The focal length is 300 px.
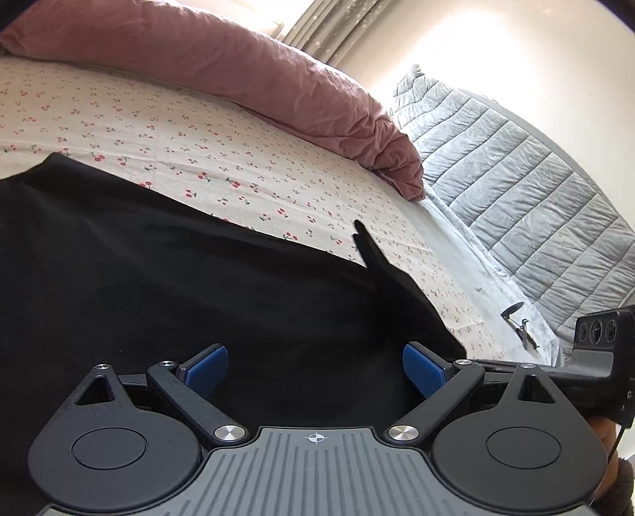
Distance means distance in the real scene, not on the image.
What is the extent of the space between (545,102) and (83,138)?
67.58 inches

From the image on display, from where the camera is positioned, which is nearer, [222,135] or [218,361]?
[218,361]

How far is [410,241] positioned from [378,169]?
438 millimetres

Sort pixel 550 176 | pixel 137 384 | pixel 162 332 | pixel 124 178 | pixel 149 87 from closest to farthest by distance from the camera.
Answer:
pixel 137 384, pixel 162 332, pixel 124 178, pixel 149 87, pixel 550 176

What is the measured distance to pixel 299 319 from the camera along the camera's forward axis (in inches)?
8.43

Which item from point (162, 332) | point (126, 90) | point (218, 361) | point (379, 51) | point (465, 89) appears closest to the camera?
point (218, 361)

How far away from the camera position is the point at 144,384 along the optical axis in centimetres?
8.0

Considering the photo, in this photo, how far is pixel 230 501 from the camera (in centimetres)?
4.0

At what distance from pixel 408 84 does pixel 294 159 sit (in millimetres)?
1482

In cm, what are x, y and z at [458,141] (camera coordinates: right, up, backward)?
(66.7, 63.9, -120.1)

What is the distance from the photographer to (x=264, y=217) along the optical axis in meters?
0.296

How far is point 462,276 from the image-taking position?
685mm

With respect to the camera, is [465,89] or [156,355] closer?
[156,355]

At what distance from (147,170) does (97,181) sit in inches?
2.93

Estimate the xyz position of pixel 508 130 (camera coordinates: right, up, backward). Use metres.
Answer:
(0.880, 0.668, -1.047)

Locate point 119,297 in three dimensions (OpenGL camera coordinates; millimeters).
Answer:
(-110, -12, -137)

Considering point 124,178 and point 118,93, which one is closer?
point 124,178

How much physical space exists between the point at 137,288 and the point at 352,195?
482 mm

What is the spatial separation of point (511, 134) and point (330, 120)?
947mm

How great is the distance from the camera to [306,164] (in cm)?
54.3

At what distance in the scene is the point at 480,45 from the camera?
3.959ft

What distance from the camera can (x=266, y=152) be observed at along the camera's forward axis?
456 mm

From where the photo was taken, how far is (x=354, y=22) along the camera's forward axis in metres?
1.780
